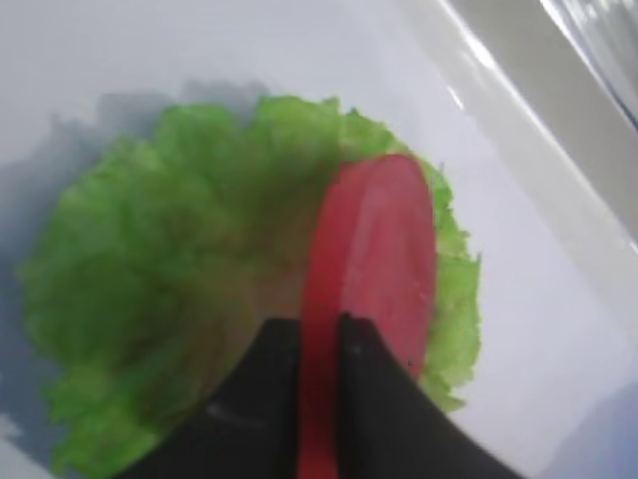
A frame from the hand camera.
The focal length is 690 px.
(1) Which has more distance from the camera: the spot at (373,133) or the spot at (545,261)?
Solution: the spot at (545,261)
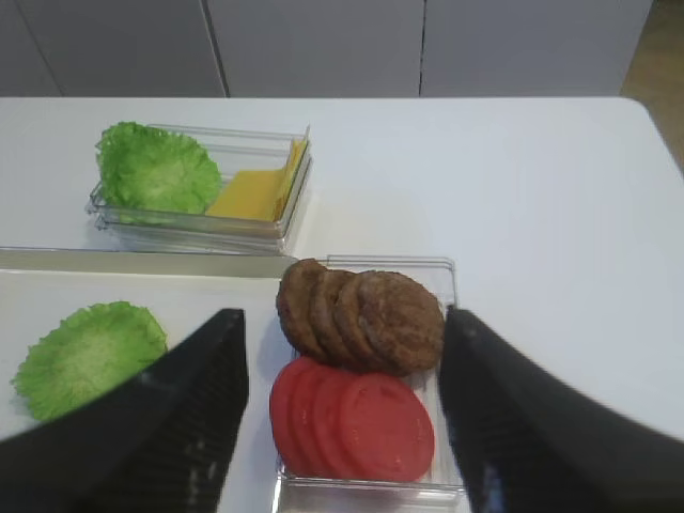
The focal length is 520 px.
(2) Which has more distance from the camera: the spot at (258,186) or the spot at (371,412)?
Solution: the spot at (258,186)
